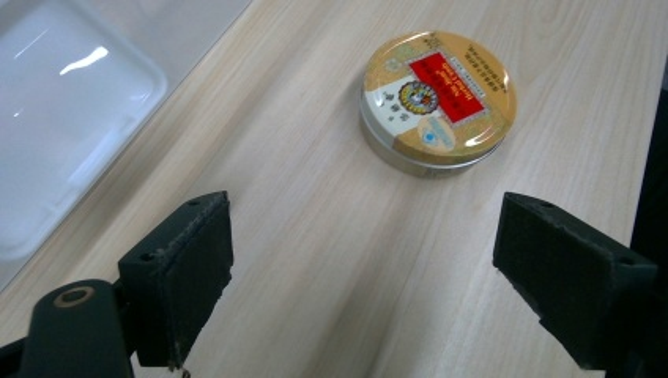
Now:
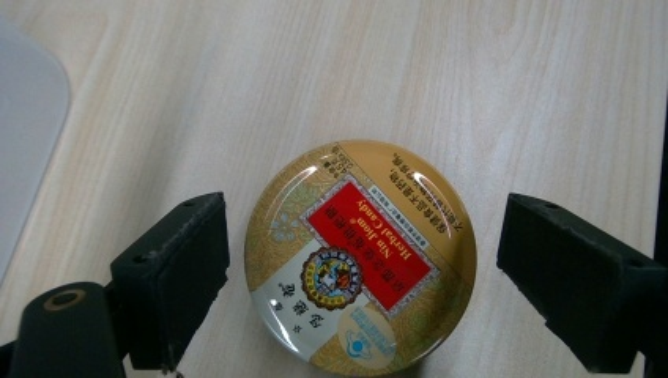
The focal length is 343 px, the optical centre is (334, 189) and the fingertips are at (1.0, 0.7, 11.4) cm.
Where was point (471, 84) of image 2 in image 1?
[522, 43]
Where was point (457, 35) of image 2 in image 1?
[516, 17]
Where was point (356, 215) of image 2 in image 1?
[440, 69]
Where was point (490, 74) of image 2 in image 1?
[536, 41]
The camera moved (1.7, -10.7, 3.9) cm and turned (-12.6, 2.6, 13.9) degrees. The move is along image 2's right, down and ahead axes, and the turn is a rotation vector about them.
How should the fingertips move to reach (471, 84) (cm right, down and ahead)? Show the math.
In image 1: (522, 43)
Lens distortion: small
Corrected for the turn = (522, 43) rotated by (12.6, -2.6, -13.9) degrees = (473, -99)
Disparity in y = -99 − 84 = -183 px
Pixels from centre = -99 − 189 = -288 px
Depth = (focal length × move down − pixels from centre × move ahead) / disparity = (343 × (-10.7) − (-288) × 3.9) / (-183) = (-3670.1 − (-1123.2)) / (-183) = -2546.9 / (-183) = 13.9 cm
Right of the camera = (x − centre x) × depth / focal length = (471 − 334) × 13.9 / 343 = 5.6 cm
Down from the camera = (y − centre y) × depth / focal length = (84 − 189) × 13.9 / 343 = -4.3 cm
Offset = (right, down, depth) − fingertips = (5.6, -4.3, 13.9) − (1.0, 0.7, 11.4) = (4.6, -5.0, 2.5) cm
If I closed now, would that point be between the fingertips? no
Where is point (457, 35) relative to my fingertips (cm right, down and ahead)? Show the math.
In image 1: (516, 17)
Lens distortion: small
Corrected for the turn = (516, 17) rotated by (12.6, -2.6, -13.9) degrees = (462, -131)
Disparity in y = -131 − 35 = -166 px
Pixels from centre = -131 − 189 = -320 px
Depth = (focal length × move down − pixels from centre × move ahead) / disparity = (343 × (-10.7) − (-320) × 3.9) / (-166) = (-3670.1 − (-1248)) / (-166) = -2422.1 / (-166) = 14.6 cm
Right of the camera = (x − centre x) × depth / focal length = (457 − 334) × 14.6 / 343 = 5.2 cm
Down from the camera = (y − centre y) × depth / focal length = (35 − 189) × 14.6 / 343 = -6.6 cm
Offset = (right, down, depth) − fingertips = (5.2, -6.6, 14.6) − (1.0, 0.7, 11.4) = (4.2, -7.3, 3.2) cm
If I closed now, would that point be between the fingertips? no
